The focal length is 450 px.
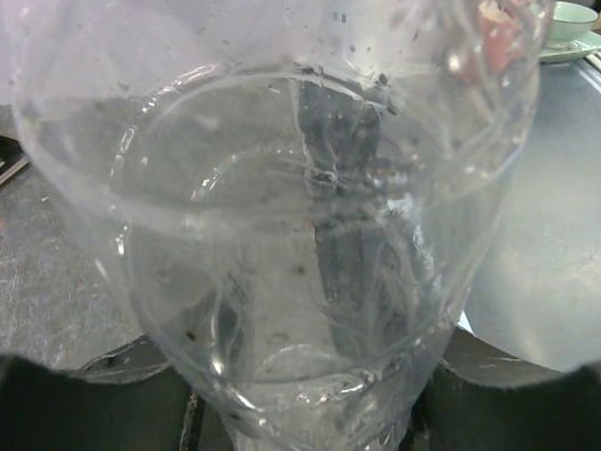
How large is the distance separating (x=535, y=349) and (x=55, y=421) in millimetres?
448

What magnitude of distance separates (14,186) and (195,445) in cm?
61.0

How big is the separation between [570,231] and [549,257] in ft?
0.183

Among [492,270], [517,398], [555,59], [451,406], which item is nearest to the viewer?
[517,398]

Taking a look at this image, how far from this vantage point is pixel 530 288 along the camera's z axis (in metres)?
0.456

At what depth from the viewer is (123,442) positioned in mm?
56

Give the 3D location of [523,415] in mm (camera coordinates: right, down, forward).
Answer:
(23, 20, 46)

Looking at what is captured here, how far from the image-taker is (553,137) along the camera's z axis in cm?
63.3

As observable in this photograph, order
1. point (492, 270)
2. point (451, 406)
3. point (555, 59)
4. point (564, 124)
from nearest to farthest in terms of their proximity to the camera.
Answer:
1. point (451, 406)
2. point (492, 270)
3. point (564, 124)
4. point (555, 59)

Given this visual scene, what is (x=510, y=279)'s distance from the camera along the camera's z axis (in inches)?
18.27

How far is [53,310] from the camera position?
0.451m

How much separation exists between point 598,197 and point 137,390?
631 millimetres

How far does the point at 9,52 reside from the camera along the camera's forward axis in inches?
27.19

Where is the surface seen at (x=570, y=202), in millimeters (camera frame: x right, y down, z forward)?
(334, -28, 540)

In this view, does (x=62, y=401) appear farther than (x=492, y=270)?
No

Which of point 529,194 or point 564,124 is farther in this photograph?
point 564,124

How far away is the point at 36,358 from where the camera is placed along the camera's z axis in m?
0.415

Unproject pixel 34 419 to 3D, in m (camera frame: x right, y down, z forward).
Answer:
(-0.025, 0.018, 0.042)

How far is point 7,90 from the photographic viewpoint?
2.395 feet

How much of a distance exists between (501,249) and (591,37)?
55.9 cm

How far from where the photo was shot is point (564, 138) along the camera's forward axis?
2.077ft

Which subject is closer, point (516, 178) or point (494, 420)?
point (494, 420)

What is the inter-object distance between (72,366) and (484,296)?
1.305 ft
